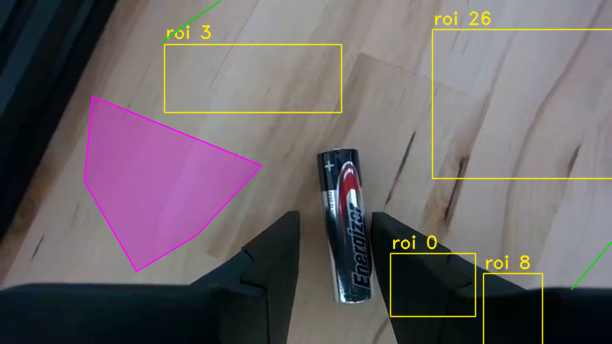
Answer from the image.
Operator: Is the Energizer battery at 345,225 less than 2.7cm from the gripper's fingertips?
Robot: Yes.
